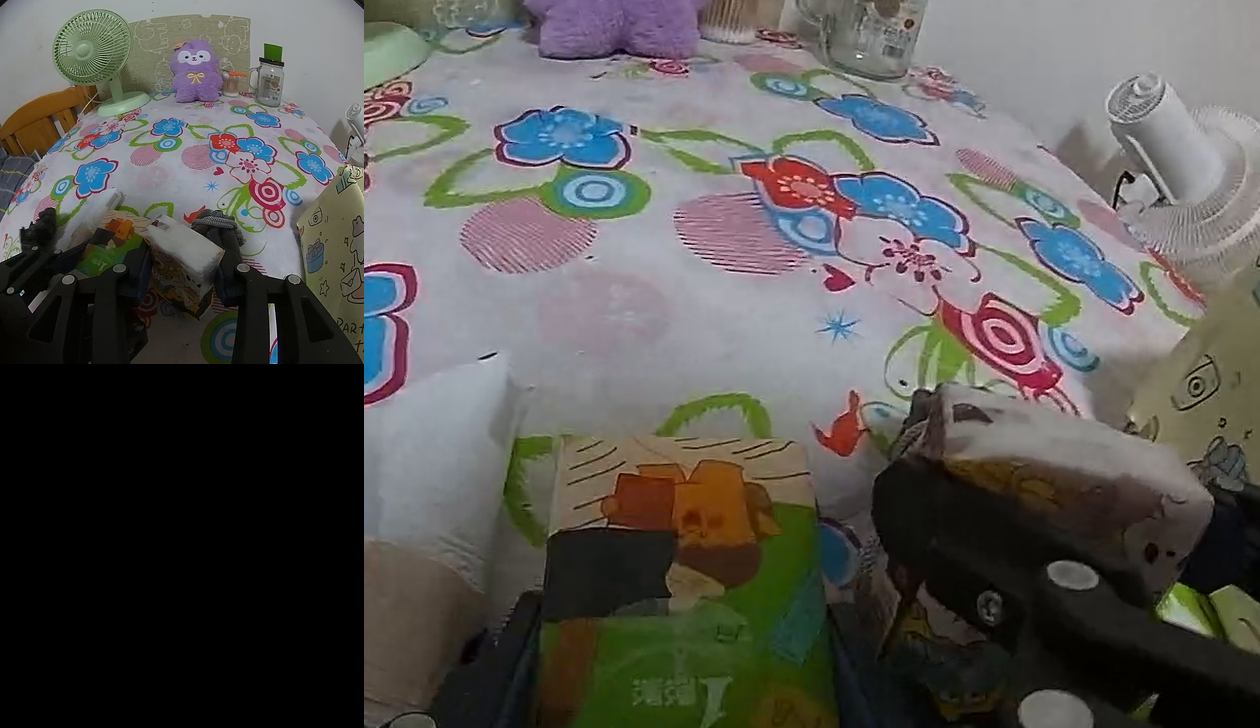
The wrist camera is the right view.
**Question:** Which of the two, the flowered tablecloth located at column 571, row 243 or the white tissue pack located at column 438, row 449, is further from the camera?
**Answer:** It would be the flowered tablecloth.

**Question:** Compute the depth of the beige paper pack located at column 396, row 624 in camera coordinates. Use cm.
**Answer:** 9.5 centimetres.

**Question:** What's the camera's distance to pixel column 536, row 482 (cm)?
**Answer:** I'd estimate 14.6 centimetres.

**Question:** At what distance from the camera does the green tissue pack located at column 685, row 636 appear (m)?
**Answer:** About 0.093 metres.

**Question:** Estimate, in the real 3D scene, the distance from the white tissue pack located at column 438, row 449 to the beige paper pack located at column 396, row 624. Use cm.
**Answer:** I'd say 4.3 centimetres.

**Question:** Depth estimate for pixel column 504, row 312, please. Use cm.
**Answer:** Somewhere near 18.6 centimetres.

